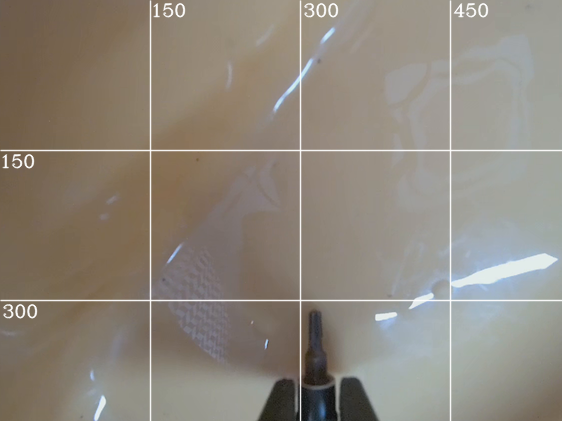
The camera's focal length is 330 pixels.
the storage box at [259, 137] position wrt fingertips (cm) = 0.7 left, 6.1 up, 1.6 forward
